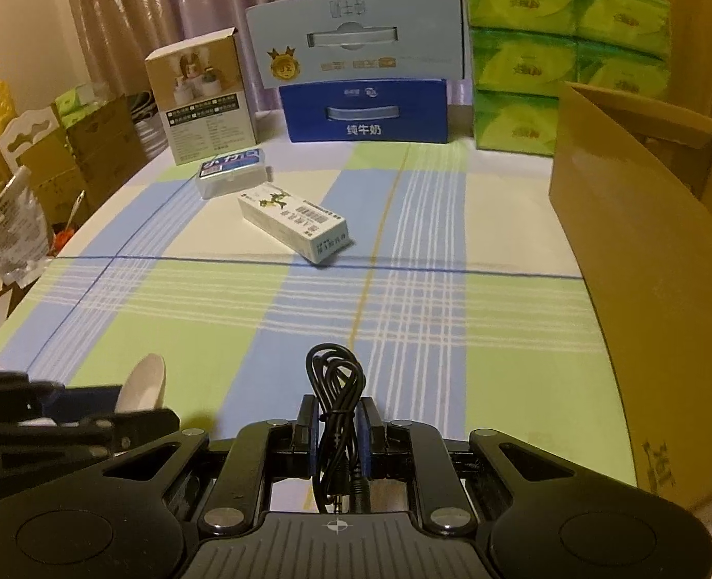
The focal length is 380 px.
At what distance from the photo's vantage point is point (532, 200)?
373 millimetres

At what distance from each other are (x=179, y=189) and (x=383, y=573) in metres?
0.529

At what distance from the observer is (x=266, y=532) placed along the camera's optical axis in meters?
0.051

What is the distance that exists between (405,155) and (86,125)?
1069 mm

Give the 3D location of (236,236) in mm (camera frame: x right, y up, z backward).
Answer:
(-119, 54, -372)

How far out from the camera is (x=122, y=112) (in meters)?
1.111

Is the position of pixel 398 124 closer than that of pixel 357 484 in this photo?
No

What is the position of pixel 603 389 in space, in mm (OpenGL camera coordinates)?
(160, -61, -205)

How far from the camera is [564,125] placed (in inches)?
11.64

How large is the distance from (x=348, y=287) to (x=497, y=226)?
15.6cm

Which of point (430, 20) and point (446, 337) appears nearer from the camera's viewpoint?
point (446, 337)

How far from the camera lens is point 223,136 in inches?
20.98

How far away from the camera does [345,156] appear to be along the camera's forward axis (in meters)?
0.484

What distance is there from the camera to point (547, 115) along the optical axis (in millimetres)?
410

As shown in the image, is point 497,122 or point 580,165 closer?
point 580,165

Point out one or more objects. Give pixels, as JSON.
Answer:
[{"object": "coiled black audio cable", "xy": [335, 395]}]

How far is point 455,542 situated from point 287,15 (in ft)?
1.781

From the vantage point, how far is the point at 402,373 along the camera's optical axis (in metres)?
0.236
